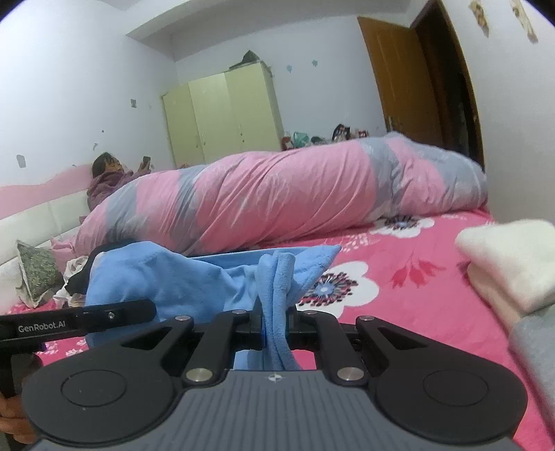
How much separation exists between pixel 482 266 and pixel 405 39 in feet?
8.431

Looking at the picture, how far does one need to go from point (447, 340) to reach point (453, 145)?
2.506 meters

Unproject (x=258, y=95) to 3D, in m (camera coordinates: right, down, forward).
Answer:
(-0.156, -1.255, 2.022)

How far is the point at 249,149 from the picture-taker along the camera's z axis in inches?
86.53

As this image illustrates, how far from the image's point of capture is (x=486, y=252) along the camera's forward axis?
33.9 centimetres

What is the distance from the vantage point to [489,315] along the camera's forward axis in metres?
0.317

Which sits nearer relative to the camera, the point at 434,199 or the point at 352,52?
the point at 434,199

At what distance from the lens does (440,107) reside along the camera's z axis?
1.981 m

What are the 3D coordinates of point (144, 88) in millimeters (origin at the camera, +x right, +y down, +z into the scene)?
(-1231, -1401, 1903)

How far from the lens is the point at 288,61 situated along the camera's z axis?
7.231 ft

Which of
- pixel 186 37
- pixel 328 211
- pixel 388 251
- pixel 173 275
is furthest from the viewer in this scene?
pixel 186 37

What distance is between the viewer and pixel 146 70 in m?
1.900

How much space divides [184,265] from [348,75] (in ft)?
8.775

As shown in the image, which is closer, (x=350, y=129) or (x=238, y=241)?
(x=238, y=241)

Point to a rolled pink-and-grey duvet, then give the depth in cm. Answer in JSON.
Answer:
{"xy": [278, 194], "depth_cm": 74.1}

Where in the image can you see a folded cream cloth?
(503,264)

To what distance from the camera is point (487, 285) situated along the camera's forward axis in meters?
0.344

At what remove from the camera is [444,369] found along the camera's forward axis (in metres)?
0.051

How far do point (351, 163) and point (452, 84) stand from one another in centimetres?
196.0
